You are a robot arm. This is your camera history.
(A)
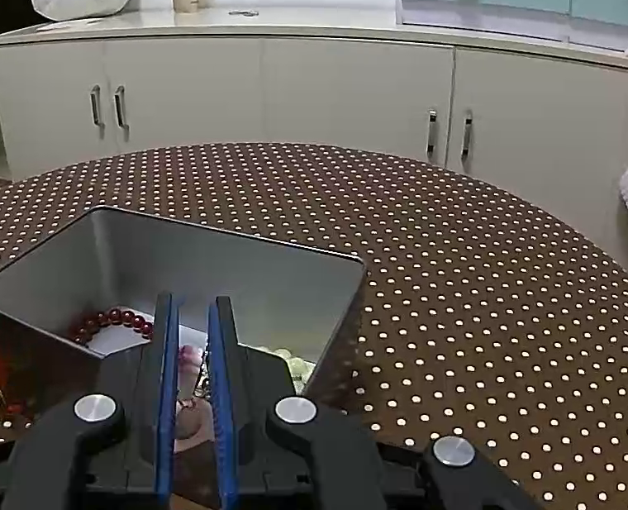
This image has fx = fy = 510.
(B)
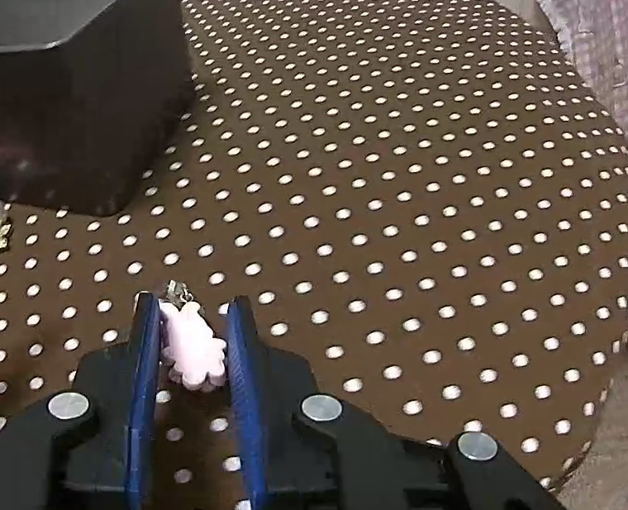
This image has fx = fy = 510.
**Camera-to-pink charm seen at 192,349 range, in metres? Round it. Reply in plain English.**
The depth of the pink charm seen at 192,349 is 0.12 metres.

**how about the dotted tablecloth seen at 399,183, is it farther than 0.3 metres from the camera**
No

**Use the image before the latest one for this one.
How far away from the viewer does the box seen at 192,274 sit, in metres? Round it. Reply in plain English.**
The estimated depth of the box seen at 192,274 from the camera is 0.24 metres.

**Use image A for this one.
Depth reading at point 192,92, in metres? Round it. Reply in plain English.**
Point 192,92 has a depth from the camera of 1.02 metres.

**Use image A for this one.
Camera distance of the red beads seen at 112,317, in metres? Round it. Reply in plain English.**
The red beads seen at 112,317 are at a depth of 0.26 metres.

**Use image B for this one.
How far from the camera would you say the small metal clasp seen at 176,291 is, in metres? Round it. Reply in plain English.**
Relative to the camera, the small metal clasp seen at 176,291 sits at a depth of 0.15 metres.

